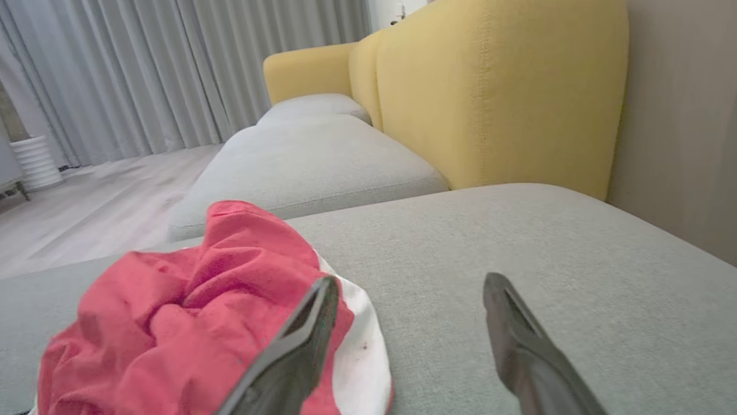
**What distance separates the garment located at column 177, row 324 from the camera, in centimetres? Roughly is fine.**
About 20 cm.

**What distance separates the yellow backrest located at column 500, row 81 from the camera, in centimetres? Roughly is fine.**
About 63 cm.

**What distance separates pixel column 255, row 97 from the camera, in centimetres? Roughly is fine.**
About 365 cm.

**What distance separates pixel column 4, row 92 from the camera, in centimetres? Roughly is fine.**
About 280 cm.

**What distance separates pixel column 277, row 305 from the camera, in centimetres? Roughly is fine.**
About 25 cm.

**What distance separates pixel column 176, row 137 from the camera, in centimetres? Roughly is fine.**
About 367 cm.

